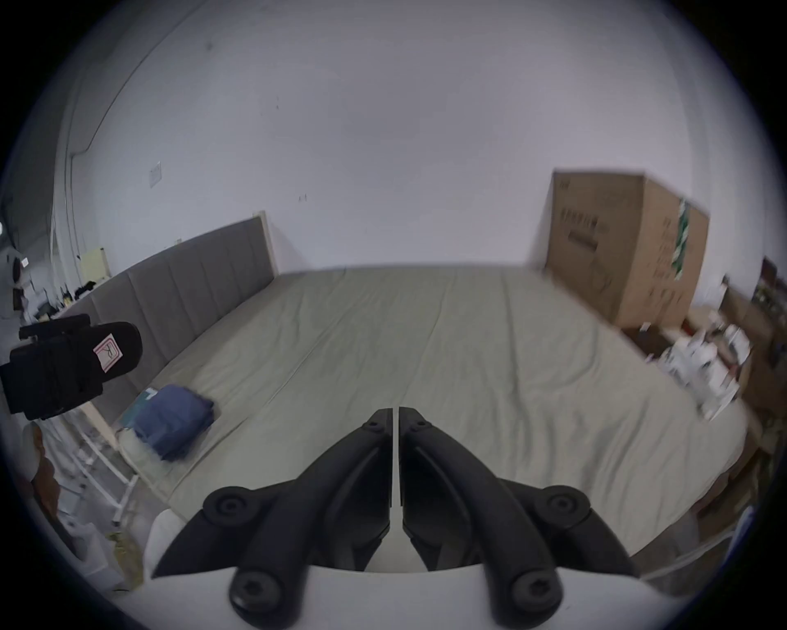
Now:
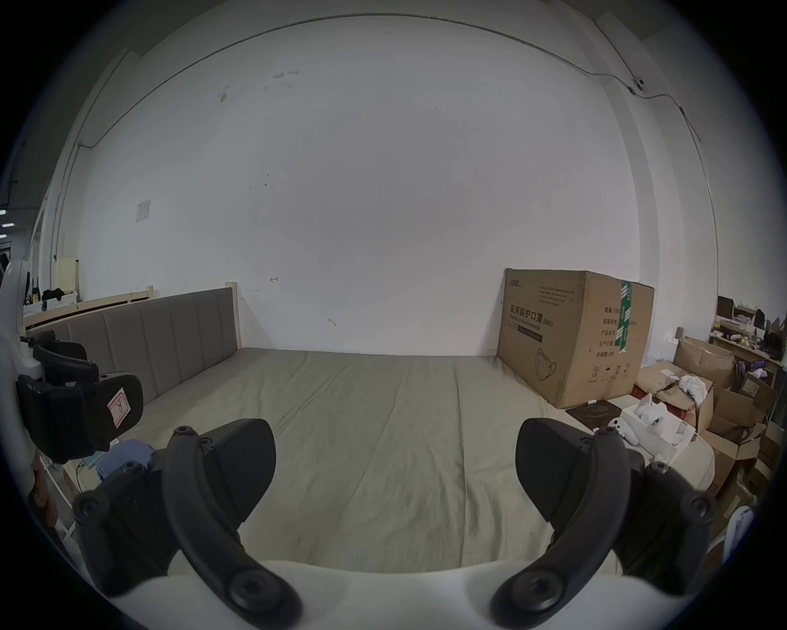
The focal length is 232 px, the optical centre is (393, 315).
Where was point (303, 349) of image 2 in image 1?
[342, 265]
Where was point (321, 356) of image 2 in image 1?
[361, 269]
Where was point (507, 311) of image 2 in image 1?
[557, 217]
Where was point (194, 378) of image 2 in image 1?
[232, 311]
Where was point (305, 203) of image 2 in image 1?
[323, 116]
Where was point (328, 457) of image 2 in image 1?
[370, 369]
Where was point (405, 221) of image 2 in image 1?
[437, 119]
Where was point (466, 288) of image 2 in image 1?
[511, 190]
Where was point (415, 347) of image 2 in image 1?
[459, 254]
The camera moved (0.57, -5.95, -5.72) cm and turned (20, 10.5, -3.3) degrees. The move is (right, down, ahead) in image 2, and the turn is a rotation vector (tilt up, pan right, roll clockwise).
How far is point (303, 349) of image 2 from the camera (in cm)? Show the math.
Match in image 1: (342, 265)
Lens distortion: small
Corrected for the turn = (342, 265) rotated by (-20, -10.5, 3.3) degrees = (297, 342)
Shift in y = 342 - 349 = -7 px, too small to triangulate
Depth: about 121.6 cm
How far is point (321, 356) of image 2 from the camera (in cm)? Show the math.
Match in image 1: (361, 269)
Lens distortion: small
Corrected for the turn = (361, 269) rotated by (-20, -10.5, 3.3) degrees = (317, 348)
Shift in y = 348 - 356 = -8 px, too small to triangulate
Depth: about 113.6 cm
